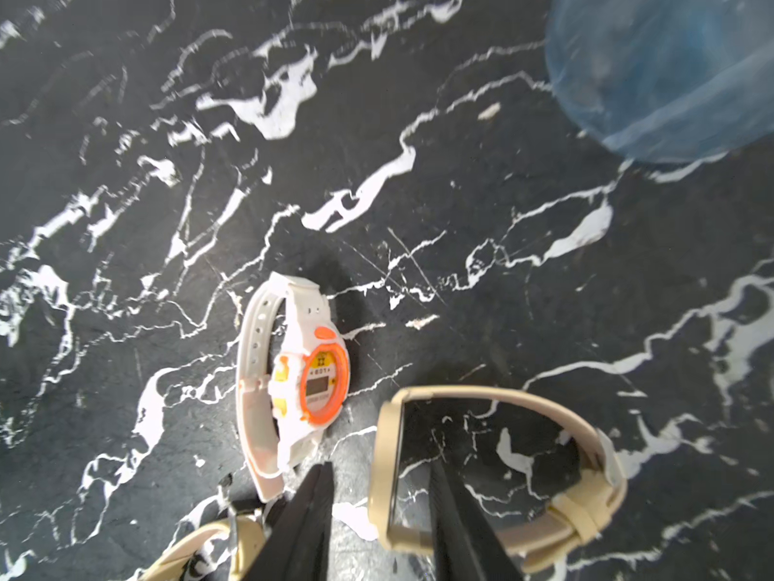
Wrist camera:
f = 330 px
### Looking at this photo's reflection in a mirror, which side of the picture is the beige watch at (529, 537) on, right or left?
Left.

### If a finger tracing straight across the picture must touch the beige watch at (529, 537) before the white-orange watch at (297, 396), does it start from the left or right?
Right.

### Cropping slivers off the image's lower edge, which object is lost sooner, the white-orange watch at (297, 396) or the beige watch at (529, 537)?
The beige watch.

